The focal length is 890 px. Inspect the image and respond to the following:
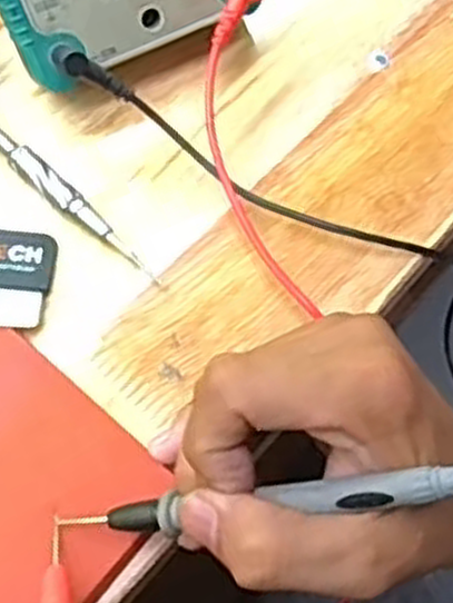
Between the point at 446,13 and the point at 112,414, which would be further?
the point at 446,13

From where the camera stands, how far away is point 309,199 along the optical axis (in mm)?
368

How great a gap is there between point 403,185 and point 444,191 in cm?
1.8

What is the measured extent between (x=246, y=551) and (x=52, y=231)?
15.7 cm

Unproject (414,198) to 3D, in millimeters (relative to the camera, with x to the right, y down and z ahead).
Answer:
(79, -43, 369)

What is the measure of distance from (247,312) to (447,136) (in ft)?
0.40

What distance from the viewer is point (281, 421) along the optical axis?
0.857ft

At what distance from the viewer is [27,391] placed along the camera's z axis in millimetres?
335

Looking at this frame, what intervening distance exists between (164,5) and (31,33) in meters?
0.06

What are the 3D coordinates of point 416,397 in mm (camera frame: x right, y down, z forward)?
(57, 28, 269)

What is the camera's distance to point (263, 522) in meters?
0.27

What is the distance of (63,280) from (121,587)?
0.11 metres

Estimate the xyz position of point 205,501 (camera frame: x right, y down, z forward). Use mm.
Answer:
(-5, 58, 276)

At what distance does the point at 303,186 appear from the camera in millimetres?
372

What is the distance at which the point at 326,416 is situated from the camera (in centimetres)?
26.1

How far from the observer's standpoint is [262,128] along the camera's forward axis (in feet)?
1.26

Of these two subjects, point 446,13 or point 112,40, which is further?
point 446,13

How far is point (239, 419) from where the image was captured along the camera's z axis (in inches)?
10.26

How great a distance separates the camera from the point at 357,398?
0.26m

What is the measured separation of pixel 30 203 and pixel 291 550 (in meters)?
0.18
